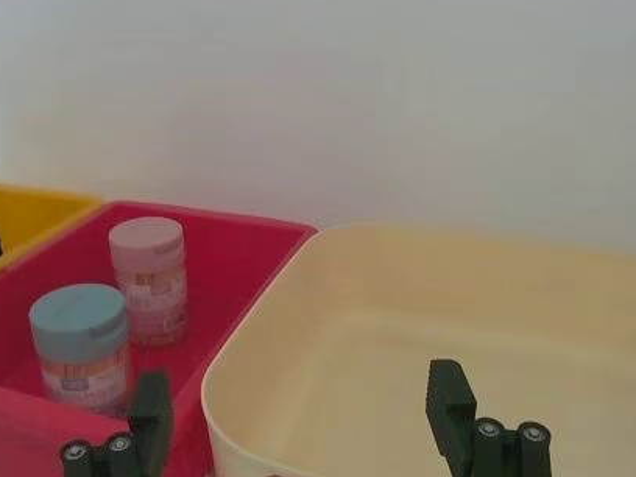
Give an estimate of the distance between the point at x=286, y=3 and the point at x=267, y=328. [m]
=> ~0.260m.
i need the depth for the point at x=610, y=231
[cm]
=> ~46.4cm.
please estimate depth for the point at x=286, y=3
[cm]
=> ~46.7cm.
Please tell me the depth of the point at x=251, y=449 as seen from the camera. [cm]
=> ~33.4cm.
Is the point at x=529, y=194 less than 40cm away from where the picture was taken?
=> No.
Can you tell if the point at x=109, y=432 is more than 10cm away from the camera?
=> Yes.
